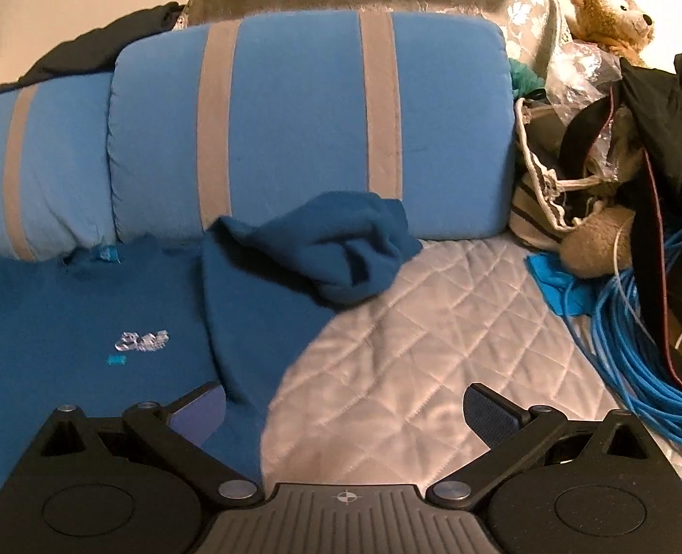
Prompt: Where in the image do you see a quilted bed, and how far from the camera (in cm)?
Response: (423, 347), 32.3 cm

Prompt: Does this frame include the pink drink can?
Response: No

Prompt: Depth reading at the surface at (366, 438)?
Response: Roughly 25.7 cm

